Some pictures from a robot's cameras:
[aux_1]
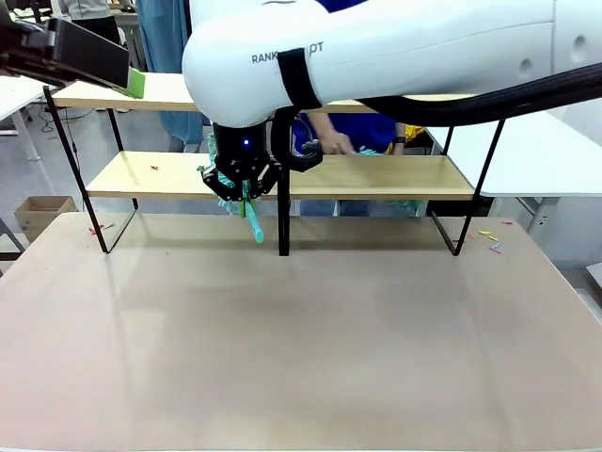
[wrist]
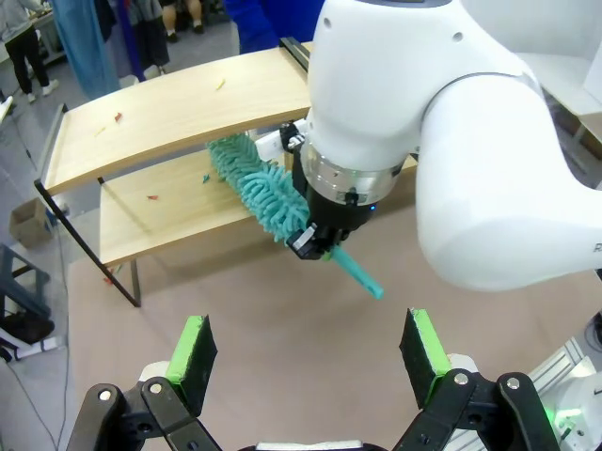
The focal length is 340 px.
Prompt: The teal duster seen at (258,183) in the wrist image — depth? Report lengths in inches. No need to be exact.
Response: The scene depth at the teal duster seen at (258,183) in the wrist image is 19 inches.

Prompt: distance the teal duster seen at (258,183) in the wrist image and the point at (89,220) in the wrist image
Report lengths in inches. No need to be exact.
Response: Measured in 3D, the distance from the teal duster seen at (258,183) in the wrist image to the point at (89,220) in the wrist image is 68 inches.

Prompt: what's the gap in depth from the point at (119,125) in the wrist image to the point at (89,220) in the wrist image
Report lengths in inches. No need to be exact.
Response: The distance from the camera to the point at (89,220) in the wrist image exceeds that to the point at (119,125) in the wrist image by 52 inches.

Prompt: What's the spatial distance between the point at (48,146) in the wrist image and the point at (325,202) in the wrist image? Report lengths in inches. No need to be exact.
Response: The vector from the point at (48,146) in the wrist image to the point at (325,202) in the wrist image has a length of 16 inches.

